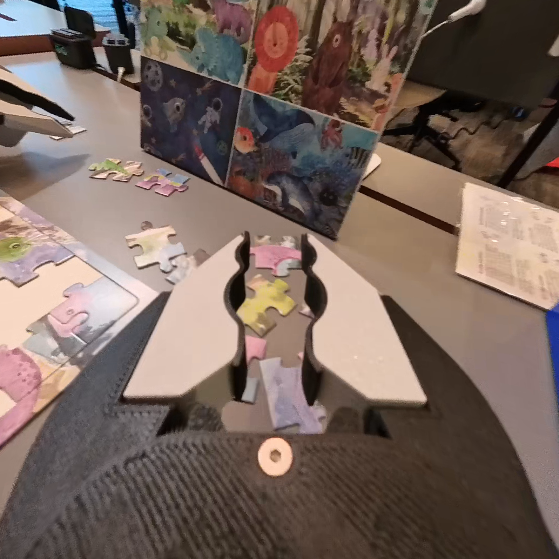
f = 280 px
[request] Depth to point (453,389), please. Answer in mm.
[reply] From the look of it, point (453,389) is 67 millimetres from the camera.
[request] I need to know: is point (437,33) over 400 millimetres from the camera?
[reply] No
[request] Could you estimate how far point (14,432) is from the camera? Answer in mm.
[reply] The depth of point (14,432) is 169 millimetres.
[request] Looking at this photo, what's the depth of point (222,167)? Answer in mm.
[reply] Point (222,167) sits 334 millimetres from the camera.
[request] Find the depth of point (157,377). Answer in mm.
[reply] From where the picture was taken, point (157,377) is about 69 millimetres away.
